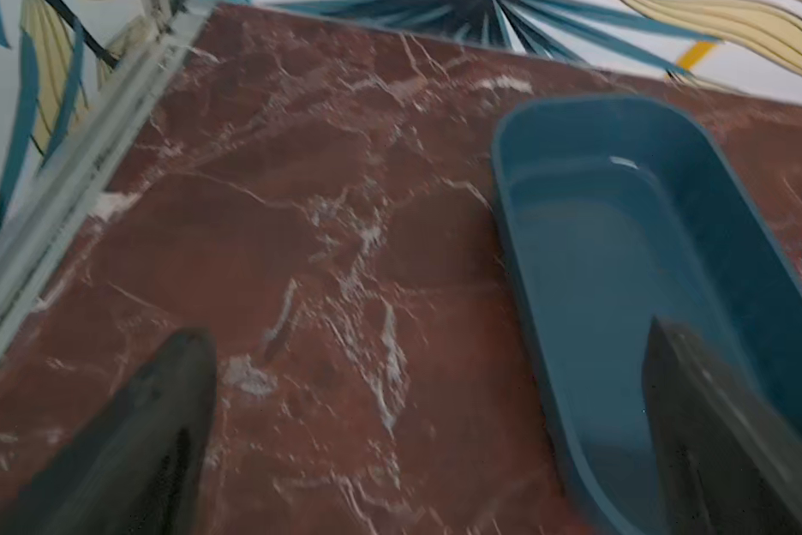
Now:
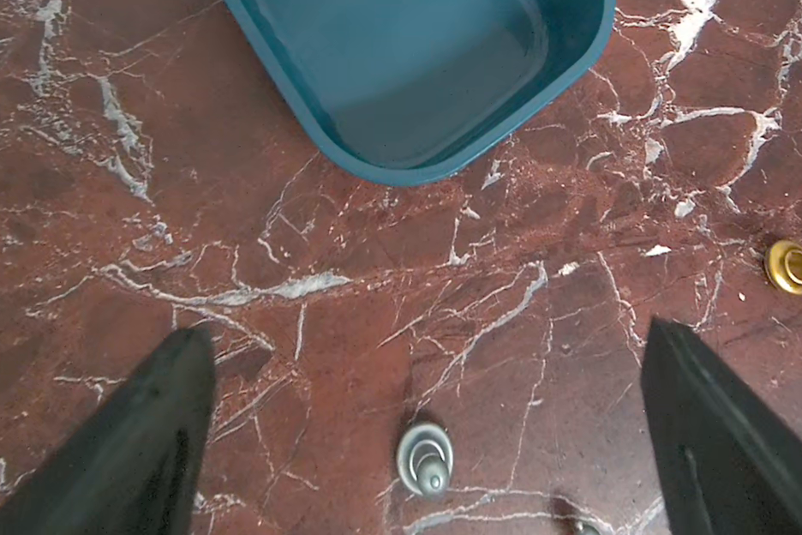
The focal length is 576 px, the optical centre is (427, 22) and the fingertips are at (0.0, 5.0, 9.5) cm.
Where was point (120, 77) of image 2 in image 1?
[401, 312]
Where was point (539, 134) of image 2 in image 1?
out of view
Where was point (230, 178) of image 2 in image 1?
[459, 453]
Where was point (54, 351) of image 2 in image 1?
[280, 534]
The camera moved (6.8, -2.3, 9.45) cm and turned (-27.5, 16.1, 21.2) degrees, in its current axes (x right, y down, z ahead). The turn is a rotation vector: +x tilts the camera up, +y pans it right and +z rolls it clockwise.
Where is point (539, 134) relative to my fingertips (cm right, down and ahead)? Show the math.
Same point in image 1: out of view, so can't triangulate
Estimated depth: about 31.7 cm
Right of the camera: about 6.1 cm
Down from the camera: about 5.8 cm
Offset = (right, down, depth) - fingertips = (6.1, 5.8, 31.7) - (0.0, 5.0, 9.5) = (6.1, 0.8, 22.2) cm
If I closed now, would that point be between the fingertips? no
